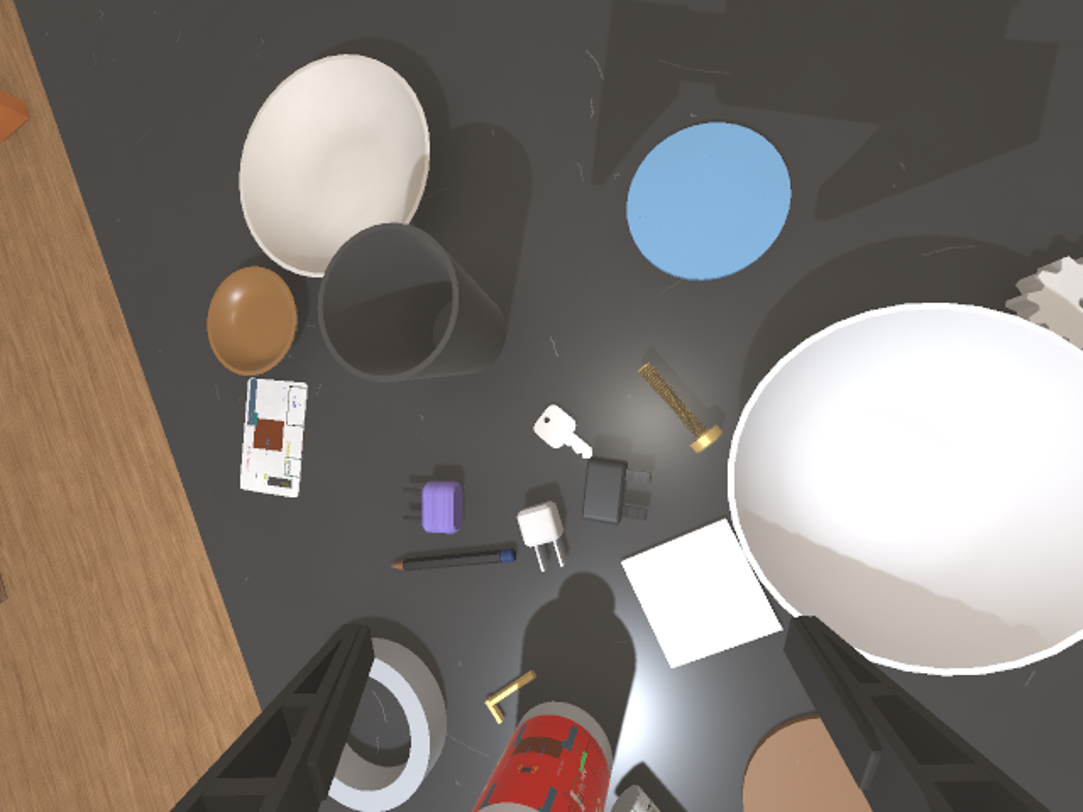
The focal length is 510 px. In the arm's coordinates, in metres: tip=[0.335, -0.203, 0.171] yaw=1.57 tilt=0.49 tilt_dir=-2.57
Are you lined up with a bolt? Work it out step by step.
Bolt: at (681, 410)
Going straight down, the gripper lands at: (642, 502)
Error right in the image ≈ 0.023 m
Error up in the image ≈ 0.057 m
Image right, in the arm's axes = (cos(yaw), sin(yaw)) = (cos(1.57), sin(1.57)) = (0.001, 1.000)
Image up, in the arm's axes = (-sin(yaw), cos(yaw)) = (-1.000, 0.001)
Move = error right × image right + error up × image up = 0.023 × (0.001, 1.000) + 0.057 × (-1.000, 0.001) = (-0.057, 0.023) m
New position = tip + move = (0.335, -0.203) + (-0.057, 0.023) = (0.278, -0.180) m
Length of the move = √((-0.057)² + 0.023²) = 0.061 m
Lined up (within 0.02 m)? 0.061 ≥ 0.02, so no
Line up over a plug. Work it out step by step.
Plug: at (610, 491)
Going straight down, the gripper lands at: (642, 502)
Error right in the image ≈ -0.018 m
Error up in the image ≈ 0.010 m
Image right, in the arm's axes = (cos(yaw), sin(yaw)) = (cos(1.57), sin(1.57)) = (0.001, 1.000)
Image up, in the arm's axes = (-sin(yaw), cos(yaw)) = (-1.000, 0.001)
Move = error right × image right + error up × image up = -0.018 × (0.001, 1.000) + 0.010 × (-1.000, 0.001) = (-0.010, -0.018) m
New position = tip + move = (0.335, -0.203) + (-0.010, -0.018) = (0.325, -0.221) m
Length of the move = √((-0.010)² + (-0.018)²) = 0.021 m
Already lined up (within 0.02 m)? 0.021 ≥ 0.02, so no
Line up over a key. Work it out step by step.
Key: at (560, 430)
Going straight down, the gripper lands at: (642, 502)
Error right in the image ≈ -0.051 m
Error up in the image ≈ 0.045 m
Image right, in the arm's axes = (cos(yaw), sin(yaw)) = (cos(1.57), sin(1.57)) = (0.001, 1.000)
Image up, in the arm's axes = (-sin(yaw), cos(yaw)) = (-1.000, 0.001)
Move = error right × image right + error up × image up = -0.051 × (0.001, 1.000) + 0.045 × (-1.000, 0.001) = (-0.045, -0.051) m
New position = tip + move = (0.335, -0.203) + (-0.045, -0.051) = (0.290, -0.254) m
Length of the move = √((-0.045)² + (-0.051)²) = 0.068 m
Already lined up (within 0.02 m)? 0.068 ≥ 0.02, so no
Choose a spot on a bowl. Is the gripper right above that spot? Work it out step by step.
Bowl: at (921, 486)
Going straight down, the gripper lands at: (642, 502)
Error right in the image ≈ 0.146 m
Error up in the image ≈ 0.015 m
Image right, in the arm's axes = (cos(yaw), sin(yaw)) = (cos(1.57), sin(1.57)) = (0.001, 1.000)
Image up, in the arm's axes = (-sin(yaw), cos(yaw)) = (-1.000, 0.001)
Move = error right × image right + error up × image up = 0.146 × (0.001, 1.000) + 0.015 × (-1.000, 0.001) = (-0.015, 0.146) m
New position = tip + move = (0.335, -0.203) + (-0.015, 0.146) = (0.320, -0.057) m
Length of the move = √((-0.015)² + 0.146²) = 0.147 m
Lined up (within 0.02 m)? 0.147 ≥ 0.02, so no
